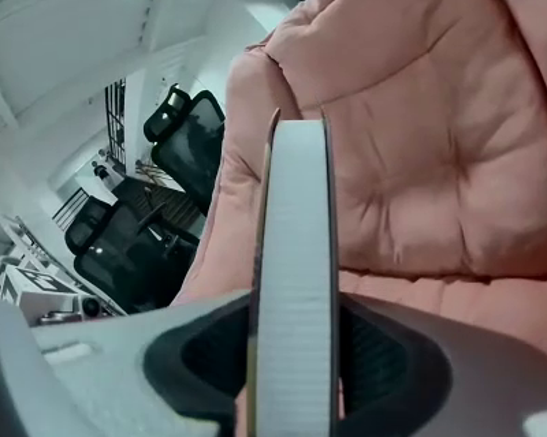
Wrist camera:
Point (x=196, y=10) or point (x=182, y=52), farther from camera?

point (x=182, y=52)

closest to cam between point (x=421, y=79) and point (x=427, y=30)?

point (x=427, y=30)

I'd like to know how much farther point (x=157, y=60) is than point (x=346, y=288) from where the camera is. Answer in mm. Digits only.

2156

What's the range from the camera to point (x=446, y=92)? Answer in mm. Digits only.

155

